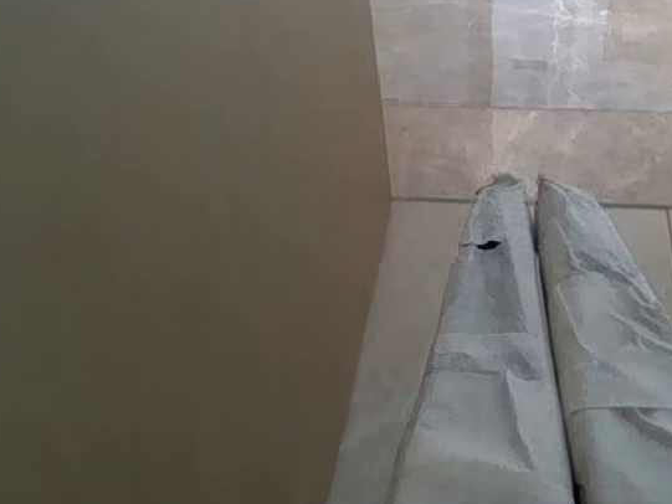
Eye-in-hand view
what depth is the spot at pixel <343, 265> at 896 mm from the camera.
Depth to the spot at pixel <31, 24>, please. The camera is 336 mm from the spot at pixel <31, 24>.
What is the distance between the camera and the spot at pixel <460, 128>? Close to 1318 mm.
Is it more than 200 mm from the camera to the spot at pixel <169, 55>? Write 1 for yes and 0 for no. 1
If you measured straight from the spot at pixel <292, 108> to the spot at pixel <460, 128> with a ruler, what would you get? About 679 mm, straight-line.
